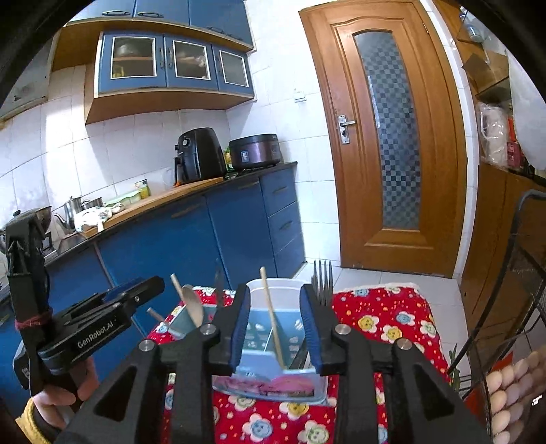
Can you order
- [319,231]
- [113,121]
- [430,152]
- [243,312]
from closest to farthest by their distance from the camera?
1. [243,312]
2. [113,121]
3. [430,152]
4. [319,231]

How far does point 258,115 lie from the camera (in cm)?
132.8

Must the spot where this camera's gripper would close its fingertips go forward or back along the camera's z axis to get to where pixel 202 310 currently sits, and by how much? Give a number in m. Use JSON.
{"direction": "forward", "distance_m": 0.124}

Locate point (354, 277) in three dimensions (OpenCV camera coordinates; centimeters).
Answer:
(55.7, 27.7, 134.8)

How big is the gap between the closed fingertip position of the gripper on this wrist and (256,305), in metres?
0.282

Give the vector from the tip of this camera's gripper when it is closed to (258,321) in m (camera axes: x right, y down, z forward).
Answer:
(-0.020, 0.069, 0.116)

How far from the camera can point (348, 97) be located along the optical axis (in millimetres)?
964

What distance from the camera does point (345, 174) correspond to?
3.902 feet

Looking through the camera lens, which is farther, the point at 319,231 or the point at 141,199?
the point at 319,231

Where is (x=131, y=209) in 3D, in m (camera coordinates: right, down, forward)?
(-0.451, -0.087, 0.551)

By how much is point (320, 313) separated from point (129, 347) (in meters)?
0.756

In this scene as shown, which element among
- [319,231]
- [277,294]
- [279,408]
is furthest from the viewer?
[319,231]

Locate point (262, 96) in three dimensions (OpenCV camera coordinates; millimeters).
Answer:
(-77, -996, 1242)

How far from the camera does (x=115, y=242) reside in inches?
19.59

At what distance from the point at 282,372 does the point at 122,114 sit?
4.242 feet

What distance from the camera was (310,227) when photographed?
1.511m

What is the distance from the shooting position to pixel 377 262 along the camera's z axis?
1.308 m

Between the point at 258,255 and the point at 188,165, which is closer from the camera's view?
the point at 188,165

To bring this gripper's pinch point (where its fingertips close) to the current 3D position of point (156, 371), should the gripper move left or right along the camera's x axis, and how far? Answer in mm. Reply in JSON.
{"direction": "left", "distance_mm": 46}

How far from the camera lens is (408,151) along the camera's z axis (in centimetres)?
93.8

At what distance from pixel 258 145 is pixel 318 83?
0.572m

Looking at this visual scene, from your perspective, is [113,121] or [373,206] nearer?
[113,121]

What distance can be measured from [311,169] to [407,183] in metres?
0.629

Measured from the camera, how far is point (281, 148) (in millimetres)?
1363

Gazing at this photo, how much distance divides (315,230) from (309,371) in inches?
53.25

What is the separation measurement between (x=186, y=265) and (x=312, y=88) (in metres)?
1.228

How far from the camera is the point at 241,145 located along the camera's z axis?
1.139 m
